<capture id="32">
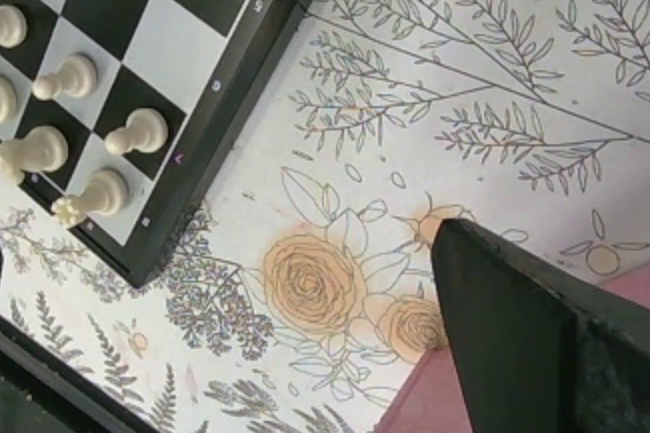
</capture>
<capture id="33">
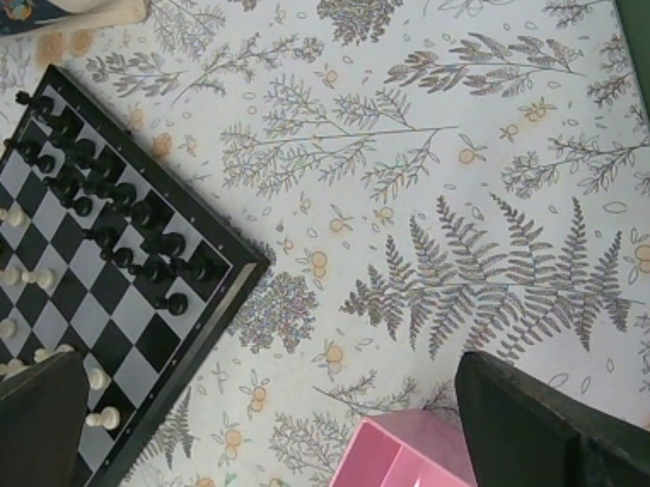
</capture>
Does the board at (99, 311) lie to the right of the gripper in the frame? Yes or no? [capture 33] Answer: no
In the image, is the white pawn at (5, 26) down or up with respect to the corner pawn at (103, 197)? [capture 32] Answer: up
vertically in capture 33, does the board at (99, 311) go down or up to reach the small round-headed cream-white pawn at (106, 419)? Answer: down
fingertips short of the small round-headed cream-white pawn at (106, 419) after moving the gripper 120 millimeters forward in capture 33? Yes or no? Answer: yes
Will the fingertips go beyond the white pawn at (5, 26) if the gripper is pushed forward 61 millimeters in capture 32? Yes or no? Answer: no
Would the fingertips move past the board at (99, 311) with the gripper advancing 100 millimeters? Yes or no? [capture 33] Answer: no
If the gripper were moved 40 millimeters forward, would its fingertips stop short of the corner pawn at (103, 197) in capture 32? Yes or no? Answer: yes
